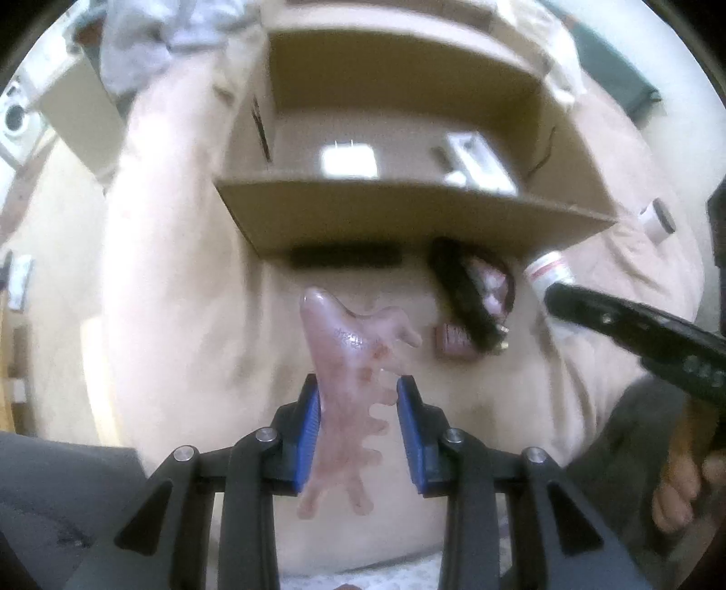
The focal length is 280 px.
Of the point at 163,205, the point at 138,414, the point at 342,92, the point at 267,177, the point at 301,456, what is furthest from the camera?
the point at 342,92

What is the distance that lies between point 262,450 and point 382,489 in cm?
14.4

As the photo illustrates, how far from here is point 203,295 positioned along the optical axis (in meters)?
0.189

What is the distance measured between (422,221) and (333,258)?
0.072 m

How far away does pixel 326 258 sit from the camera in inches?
8.19

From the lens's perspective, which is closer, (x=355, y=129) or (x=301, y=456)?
(x=301, y=456)

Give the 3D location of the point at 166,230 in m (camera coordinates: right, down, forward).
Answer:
(-0.171, -0.069, 0.198)

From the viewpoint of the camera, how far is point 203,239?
19.9cm

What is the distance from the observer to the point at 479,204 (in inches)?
6.18

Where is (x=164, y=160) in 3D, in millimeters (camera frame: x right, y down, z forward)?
(-209, -158, 214)

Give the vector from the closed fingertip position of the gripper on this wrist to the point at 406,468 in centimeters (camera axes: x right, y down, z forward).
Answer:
(3.3, 8.1, 4.7)

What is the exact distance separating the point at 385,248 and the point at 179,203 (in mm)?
192

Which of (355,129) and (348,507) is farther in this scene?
(355,129)

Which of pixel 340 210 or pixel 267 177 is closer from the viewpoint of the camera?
pixel 267 177

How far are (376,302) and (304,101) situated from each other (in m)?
0.233

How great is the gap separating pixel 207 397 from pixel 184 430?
0.034 metres

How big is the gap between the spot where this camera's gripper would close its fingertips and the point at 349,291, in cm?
8.8

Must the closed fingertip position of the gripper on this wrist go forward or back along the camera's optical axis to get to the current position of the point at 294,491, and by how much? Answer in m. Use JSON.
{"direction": "back", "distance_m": 0.066}

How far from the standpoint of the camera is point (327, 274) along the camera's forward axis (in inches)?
8.06

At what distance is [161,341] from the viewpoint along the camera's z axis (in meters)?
0.176

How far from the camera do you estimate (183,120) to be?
227 millimetres

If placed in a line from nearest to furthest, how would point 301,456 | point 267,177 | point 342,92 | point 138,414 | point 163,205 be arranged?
point 301,456, point 267,177, point 138,414, point 163,205, point 342,92

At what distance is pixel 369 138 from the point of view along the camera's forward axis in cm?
24.2

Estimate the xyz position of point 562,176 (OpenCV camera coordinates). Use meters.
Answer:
(0.208, -0.136, 0.208)

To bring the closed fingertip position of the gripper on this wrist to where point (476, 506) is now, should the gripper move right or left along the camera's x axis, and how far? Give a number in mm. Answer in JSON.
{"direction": "right", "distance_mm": 27}

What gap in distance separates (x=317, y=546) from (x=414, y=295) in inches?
8.34

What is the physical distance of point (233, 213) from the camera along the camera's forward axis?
0.148 meters
